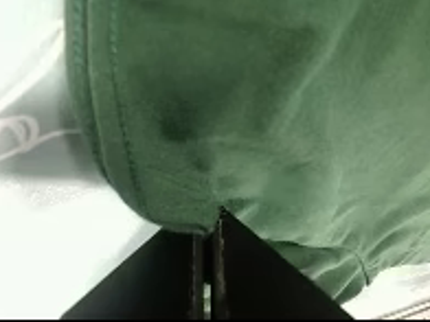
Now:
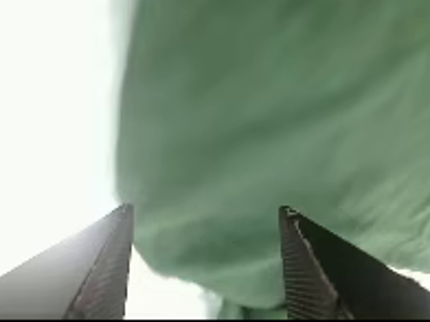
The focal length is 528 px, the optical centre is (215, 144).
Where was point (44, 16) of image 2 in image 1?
out of view
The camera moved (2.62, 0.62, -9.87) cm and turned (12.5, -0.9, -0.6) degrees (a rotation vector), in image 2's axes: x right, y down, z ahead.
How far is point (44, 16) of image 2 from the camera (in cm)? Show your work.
Same point in image 1: out of view, so can't triangulate
Estimated depth ≈ 17.9 cm
